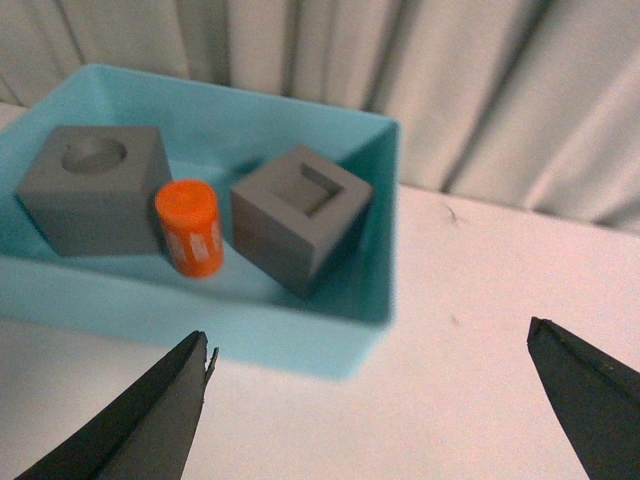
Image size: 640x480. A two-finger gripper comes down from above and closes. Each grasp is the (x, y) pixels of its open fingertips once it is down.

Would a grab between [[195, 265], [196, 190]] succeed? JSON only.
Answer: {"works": true}

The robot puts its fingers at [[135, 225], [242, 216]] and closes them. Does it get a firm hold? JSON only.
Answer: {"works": false, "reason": "blocked"}

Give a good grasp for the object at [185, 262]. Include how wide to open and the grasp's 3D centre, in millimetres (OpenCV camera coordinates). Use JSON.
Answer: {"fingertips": [[151, 238], [230, 230]], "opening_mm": 63, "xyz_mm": [-107, -9, 328]}

